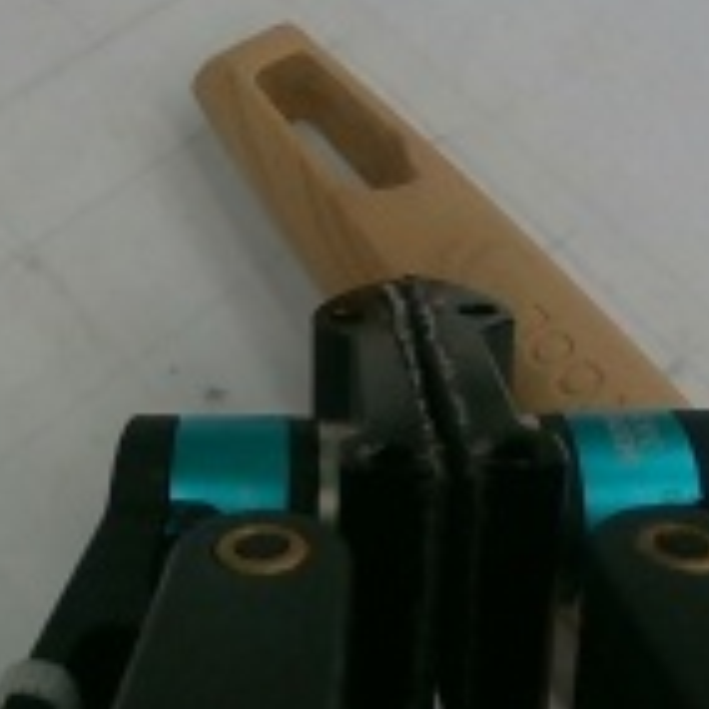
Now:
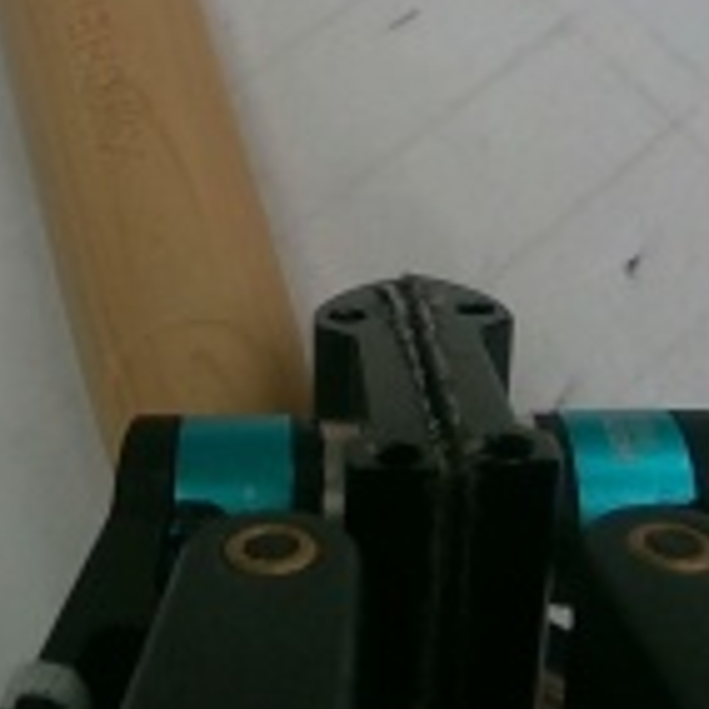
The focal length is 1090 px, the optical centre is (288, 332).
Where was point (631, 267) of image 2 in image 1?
out of view
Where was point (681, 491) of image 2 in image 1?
on the gripper
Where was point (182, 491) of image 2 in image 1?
on the gripper
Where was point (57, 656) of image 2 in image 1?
on the gripper
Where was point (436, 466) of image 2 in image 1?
on the gripper
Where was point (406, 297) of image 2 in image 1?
on the gripper
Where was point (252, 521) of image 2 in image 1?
on the gripper
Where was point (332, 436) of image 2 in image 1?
on the gripper
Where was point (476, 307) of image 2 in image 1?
on the gripper
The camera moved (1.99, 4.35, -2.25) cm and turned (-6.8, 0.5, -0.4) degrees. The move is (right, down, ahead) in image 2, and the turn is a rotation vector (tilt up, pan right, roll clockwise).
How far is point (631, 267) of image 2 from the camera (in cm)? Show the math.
In image 1: out of view, so can't triangulate
Depth by eye ≈ 12.5 cm
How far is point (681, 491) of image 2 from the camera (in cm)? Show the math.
In image 1: it moves with the camera, so can't triangulate
Depth by eye ≈ 7.9 cm
